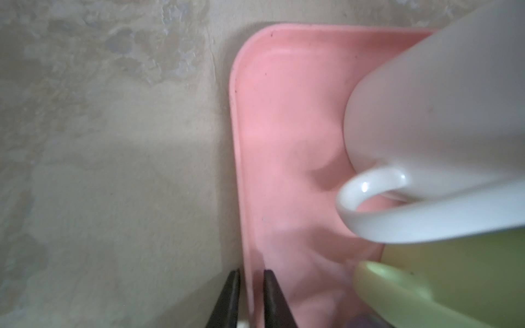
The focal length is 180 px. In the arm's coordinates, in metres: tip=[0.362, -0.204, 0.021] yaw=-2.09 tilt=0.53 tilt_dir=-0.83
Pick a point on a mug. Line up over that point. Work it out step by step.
Mug: pixel (434, 126)
Going straight down, the gripper lands at: (250, 264)
Error right in the image ≈ 0.063 m
Error up in the image ≈ 0.060 m
Image right, in the arm's axes = (cos(yaw), sin(yaw)) = (cos(-2.09), sin(-2.09)) = (-0.496, -0.868)
Image up, in the arm's axes = (-sin(yaw), cos(yaw)) = (0.868, -0.496)
Move = error right × image right + error up × image up = 0.063 × (-0.496, -0.868) + 0.060 × (0.868, -0.496) = (0.021, -0.084) m
Goal = tip + move = (0.362, -0.204) + (0.021, -0.084) = (0.383, -0.288) m
Length of the move = √(0.021² + (-0.084)²) = 0.087 m
Lined up before moving (within 0.02 m)? 0.087 ≥ 0.02, so no
